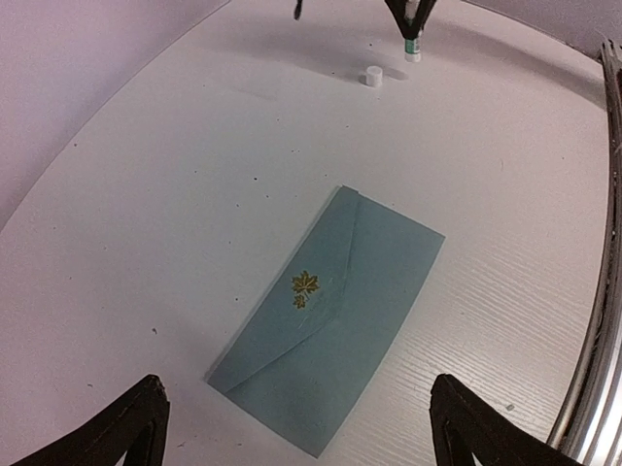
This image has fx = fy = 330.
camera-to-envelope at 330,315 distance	10.5 in
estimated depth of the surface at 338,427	8.9 in
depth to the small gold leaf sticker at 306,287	11.0 in
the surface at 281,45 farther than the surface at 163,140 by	2.4 in
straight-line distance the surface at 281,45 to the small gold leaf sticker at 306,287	14.5 in
